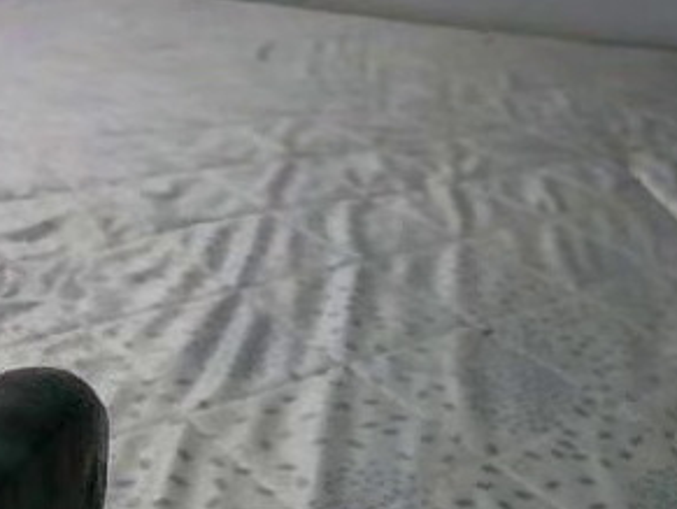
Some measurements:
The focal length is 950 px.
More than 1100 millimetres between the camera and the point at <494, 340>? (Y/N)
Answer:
N
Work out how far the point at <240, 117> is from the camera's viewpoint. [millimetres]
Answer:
875 millimetres from the camera.
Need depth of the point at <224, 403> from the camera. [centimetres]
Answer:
Depth: 45.0 centimetres.
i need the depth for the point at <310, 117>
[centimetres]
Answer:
Depth: 89.7 centimetres.
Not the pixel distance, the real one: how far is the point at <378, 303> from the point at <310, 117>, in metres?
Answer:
Around 0.368 metres, point to point.
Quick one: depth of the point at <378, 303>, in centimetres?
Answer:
I'd estimate 56.8 centimetres.
